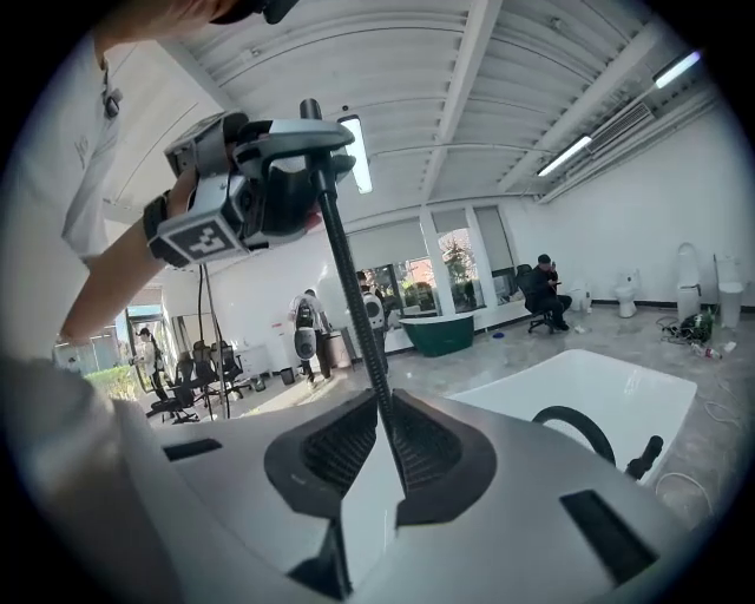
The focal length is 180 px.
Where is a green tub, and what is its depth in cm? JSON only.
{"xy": [437, 336], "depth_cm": 270.5}
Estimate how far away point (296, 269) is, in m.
3.426
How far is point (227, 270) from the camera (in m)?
3.409
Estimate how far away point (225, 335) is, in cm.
349.5
